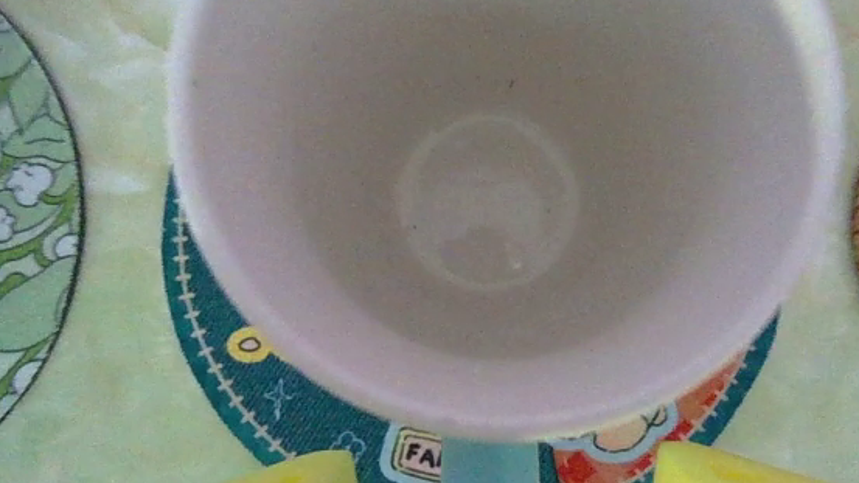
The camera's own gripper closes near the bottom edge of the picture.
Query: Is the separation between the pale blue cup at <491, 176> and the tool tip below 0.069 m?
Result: No.
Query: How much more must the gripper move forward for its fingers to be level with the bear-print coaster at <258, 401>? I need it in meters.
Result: 0.066 m more.
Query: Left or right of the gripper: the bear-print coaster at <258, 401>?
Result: Left, judging by the image.
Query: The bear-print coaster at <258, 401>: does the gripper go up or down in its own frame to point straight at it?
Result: You'd move down.
